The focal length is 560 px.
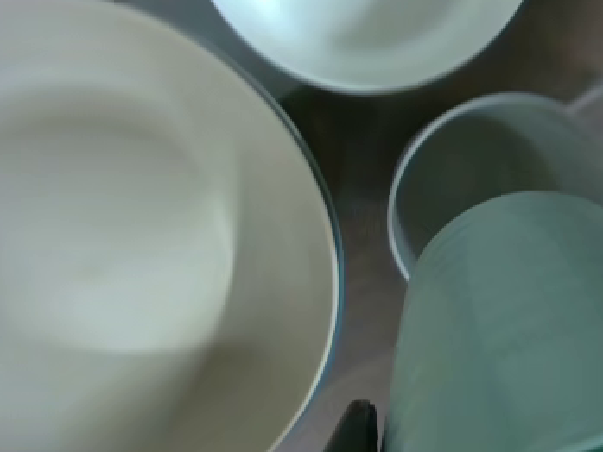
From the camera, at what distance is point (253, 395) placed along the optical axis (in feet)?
0.802

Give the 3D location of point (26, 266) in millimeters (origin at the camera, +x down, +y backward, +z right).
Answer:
(18, -262, -116)

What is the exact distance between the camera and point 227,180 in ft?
0.804

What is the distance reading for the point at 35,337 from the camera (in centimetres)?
26.7

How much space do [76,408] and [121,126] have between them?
0.416 feet

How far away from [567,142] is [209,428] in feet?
0.692

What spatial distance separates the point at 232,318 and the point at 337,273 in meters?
0.072

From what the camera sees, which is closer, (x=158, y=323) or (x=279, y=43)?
(x=279, y=43)

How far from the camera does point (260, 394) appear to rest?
24.2 cm

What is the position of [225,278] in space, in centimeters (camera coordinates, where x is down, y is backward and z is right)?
(2.4, -25.9, -3.3)

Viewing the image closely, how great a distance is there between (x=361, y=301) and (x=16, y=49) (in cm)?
17.8

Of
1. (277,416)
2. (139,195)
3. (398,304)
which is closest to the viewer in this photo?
(277,416)

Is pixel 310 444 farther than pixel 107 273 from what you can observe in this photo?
Yes

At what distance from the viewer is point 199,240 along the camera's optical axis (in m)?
0.257

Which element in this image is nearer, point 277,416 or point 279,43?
point 279,43

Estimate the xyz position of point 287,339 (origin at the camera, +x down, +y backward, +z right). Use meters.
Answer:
(0.047, -0.238, -0.005)

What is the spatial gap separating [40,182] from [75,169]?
0.049 ft

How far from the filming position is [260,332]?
252 mm

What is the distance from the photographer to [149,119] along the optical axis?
240 mm

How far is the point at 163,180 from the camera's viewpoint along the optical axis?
25.1 cm

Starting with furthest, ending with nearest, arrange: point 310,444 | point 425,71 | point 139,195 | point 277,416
point 310,444 → point 139,195 → point 277,416 → point 425,71

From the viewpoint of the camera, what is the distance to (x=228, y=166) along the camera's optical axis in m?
0.241

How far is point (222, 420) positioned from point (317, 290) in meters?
0.076
